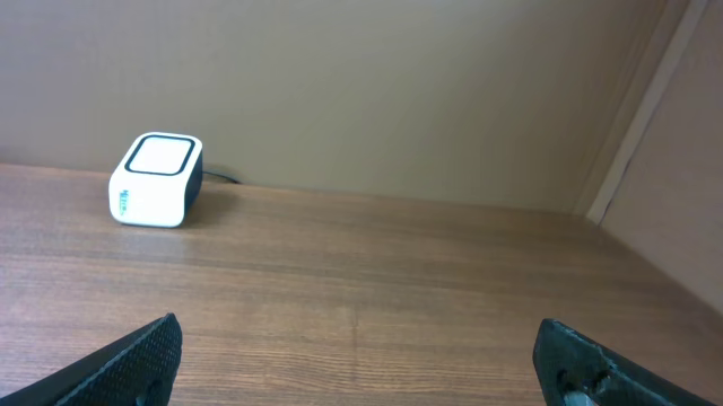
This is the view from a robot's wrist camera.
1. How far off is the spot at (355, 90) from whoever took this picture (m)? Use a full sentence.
The range from the camera to the spot at (355, 90) is 0.577 metres.
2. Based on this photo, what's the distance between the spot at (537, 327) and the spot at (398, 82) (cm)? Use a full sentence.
The distance of the spot at (537, 327) from the spot at (398, 82) is about 39.5 centimetres.
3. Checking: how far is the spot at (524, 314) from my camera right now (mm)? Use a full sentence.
The spot at (524, 314) is at a depth of 415 millimetres.
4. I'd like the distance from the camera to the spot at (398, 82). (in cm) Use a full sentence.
The spot at (398, 82) has a depth from the camera of 57.8 centimetres.
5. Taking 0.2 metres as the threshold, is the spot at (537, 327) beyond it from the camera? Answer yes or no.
yes
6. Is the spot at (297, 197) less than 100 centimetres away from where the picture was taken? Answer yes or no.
yes
